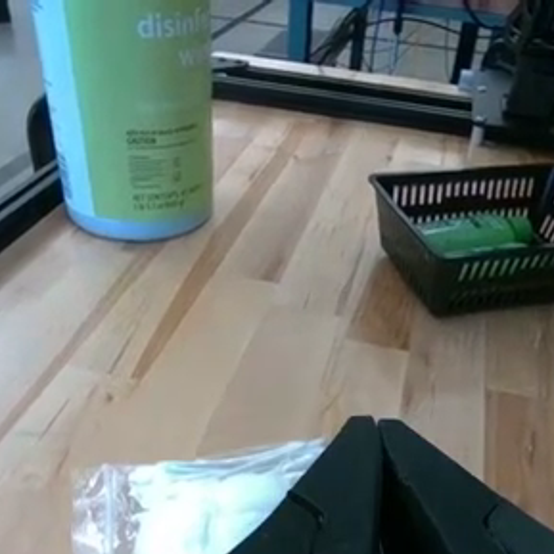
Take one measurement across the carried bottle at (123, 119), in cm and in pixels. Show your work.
True size ≈ 10.0 cm
Opposite edges: (52, 121), (209, 118)
Size in pixels = √((209 - 52)² + (121 - 118)²) = 157 px
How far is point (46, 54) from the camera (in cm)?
37.3
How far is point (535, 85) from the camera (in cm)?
61.5
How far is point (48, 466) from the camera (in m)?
0.278
